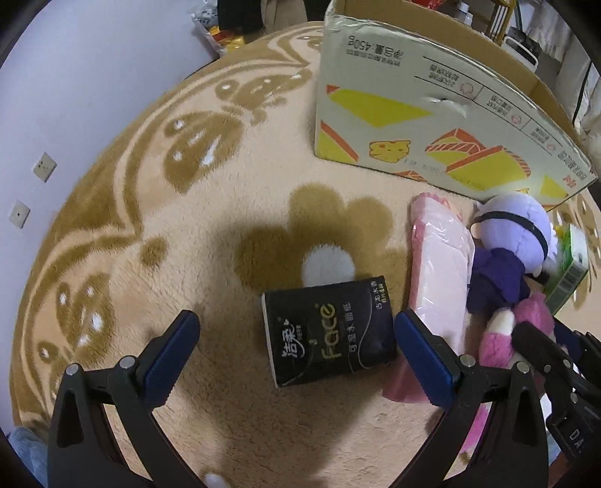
From where the picture was taken, the pink pack at pixel (440, 278) is about 4.7 inches away.
Seen from the camera, point (298, 178) lies at a depth of 6.3 inches.
In camera coordinates, the black tissue pack at pixel (331, 330) has a depth of 4.0 inches.
Compared with point (394, 265), point (174, 191) is farther from the lens by 1.0 inches.
The distance between the lens and point (116, 189) is 6.6 inches.
